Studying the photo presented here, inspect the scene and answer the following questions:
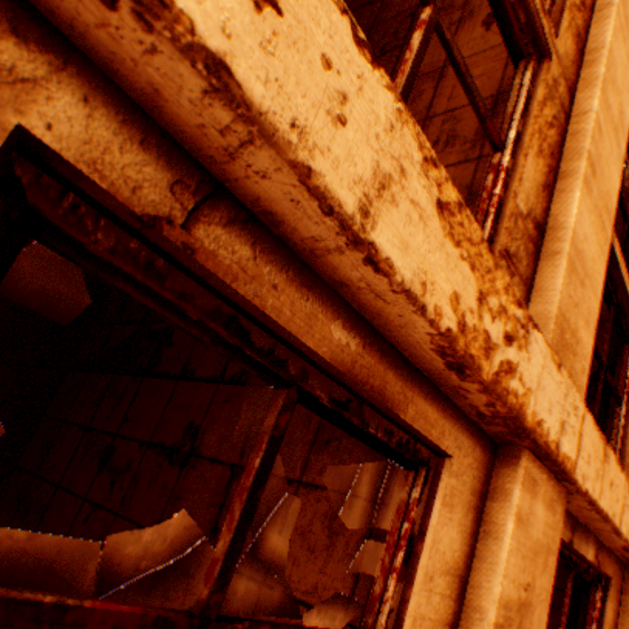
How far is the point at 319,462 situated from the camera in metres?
2.71

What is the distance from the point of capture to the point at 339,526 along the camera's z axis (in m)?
2.41

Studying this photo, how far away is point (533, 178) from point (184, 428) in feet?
9.30

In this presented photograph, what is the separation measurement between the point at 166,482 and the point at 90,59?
10.3 ft

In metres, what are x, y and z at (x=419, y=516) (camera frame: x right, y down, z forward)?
(0.38, 0.73, 1.69)

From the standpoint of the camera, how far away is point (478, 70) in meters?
3.73

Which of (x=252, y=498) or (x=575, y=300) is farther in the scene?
(x=575, y=300)

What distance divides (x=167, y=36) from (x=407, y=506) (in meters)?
1.50

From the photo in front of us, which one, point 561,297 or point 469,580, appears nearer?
point 469,580

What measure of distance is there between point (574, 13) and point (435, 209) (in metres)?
2.39

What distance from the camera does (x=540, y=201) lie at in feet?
8.07

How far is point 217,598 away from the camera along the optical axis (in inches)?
43.4

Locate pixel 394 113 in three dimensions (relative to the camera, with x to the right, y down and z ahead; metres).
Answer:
(0.19, -0.46, 1.20)

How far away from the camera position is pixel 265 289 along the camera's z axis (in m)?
1.15

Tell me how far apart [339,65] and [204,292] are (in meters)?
0.54

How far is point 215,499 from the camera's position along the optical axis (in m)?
3.08

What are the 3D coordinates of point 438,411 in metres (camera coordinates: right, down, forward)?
(0.44, 0.35, 1.69)

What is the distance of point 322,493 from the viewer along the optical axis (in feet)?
8.47

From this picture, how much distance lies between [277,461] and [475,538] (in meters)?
1.36

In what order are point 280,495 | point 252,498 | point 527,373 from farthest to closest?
point 280,495 > point 527,373 > point 252,498

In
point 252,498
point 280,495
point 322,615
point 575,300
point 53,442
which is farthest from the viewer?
point 53,442

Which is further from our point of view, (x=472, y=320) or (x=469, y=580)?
(x=469, y=580)

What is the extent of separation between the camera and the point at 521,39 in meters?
2.51
